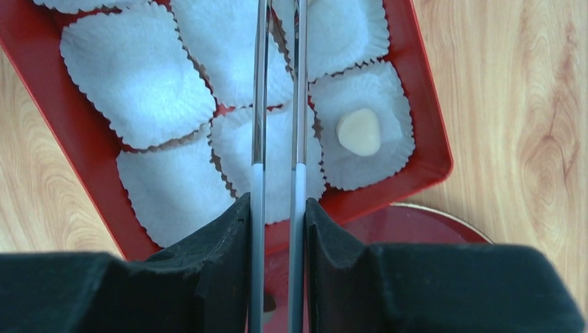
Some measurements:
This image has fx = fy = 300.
The red tray located at (31, 24) appears at a camera distance of 17 cm.
The estimated width of the cream heart located at (358, 126) is 3 cm.
The distance of the cream heart located at (358, 126) from the red tray located at (31, 24) is about 21 cm.
